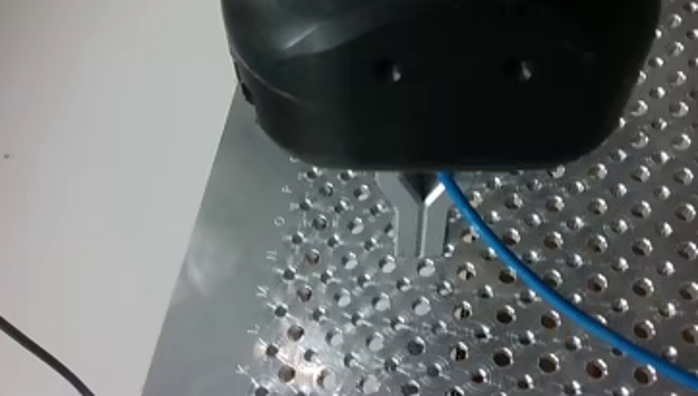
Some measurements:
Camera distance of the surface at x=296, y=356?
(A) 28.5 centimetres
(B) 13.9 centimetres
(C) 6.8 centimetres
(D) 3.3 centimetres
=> A
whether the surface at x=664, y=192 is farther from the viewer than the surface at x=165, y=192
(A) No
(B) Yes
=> A
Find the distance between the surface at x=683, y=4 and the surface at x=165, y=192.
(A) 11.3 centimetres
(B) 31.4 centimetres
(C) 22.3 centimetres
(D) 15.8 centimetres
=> B
